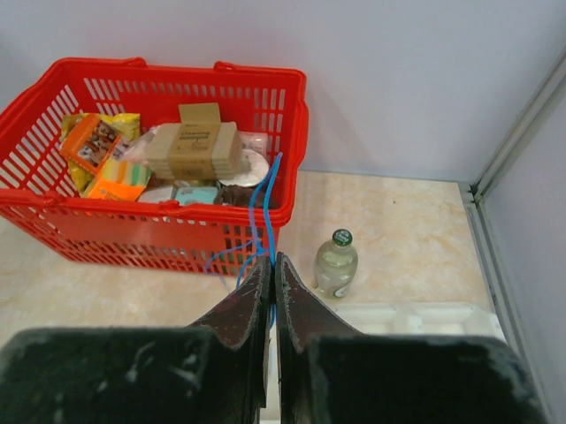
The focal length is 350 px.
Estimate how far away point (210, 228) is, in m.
0.46
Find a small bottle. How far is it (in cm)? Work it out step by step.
Pixel: (337, 255)
Opposite edges: (315, 263), (357, 263)
Size in pixels = 357 - 315 = 42 px
Physical size ~ 6.3 cm
Distance from the camera = focal length * physical size / size in pixels = 350 * 6.3 / 42 = 52.5 cm
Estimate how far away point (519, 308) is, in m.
0.62
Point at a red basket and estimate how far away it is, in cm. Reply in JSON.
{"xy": [165, 236], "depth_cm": 49.7}
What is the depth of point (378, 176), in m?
0.78
